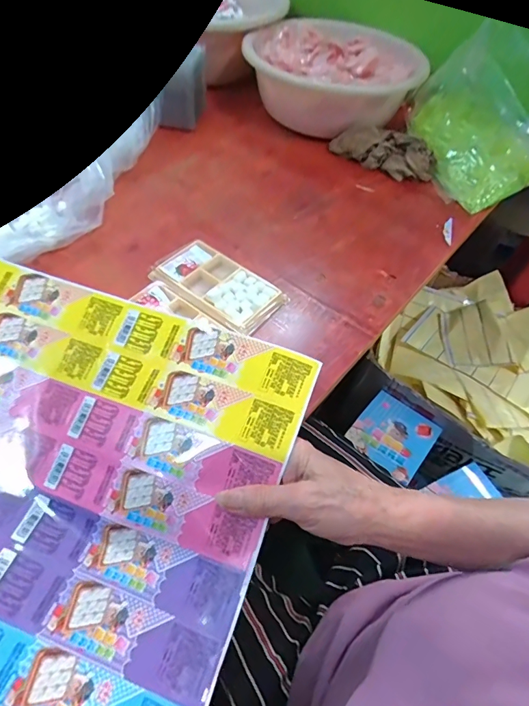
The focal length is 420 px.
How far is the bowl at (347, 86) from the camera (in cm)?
67.5
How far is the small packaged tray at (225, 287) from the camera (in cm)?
46.0
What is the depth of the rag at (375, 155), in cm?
61.6
